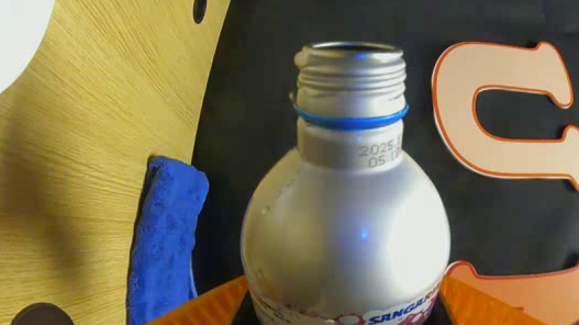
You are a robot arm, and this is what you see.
what is distance between the point at (557, 216) and the point at (200, 60)
Report lengths in m.
0.617
what is distance between the point at (247, 147) and the point at (235, 85)
Report lengths in m.
0.120
what is distance between the point at (431, 237) and the point at (522, 83)
Report lengths in m.
0.580
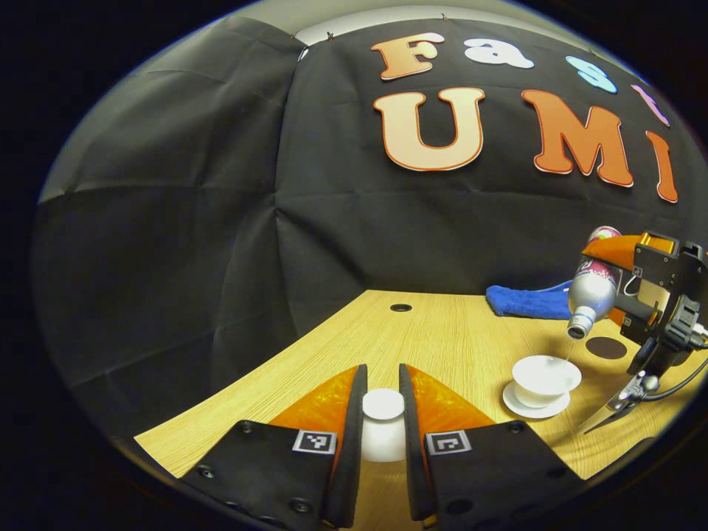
what is distance between the point at (201, 175) and the white teacup lid at (383, 424)
Report lengths in m.
0.583
what is distance between the open white teacup at (546, 371) and the folded blue cloth at (524, 301)
Report lengths in m.
0.359
what is distance between the wooden table at (452, 339) and the point at (373, 349)
Report lengths in m.
0.153
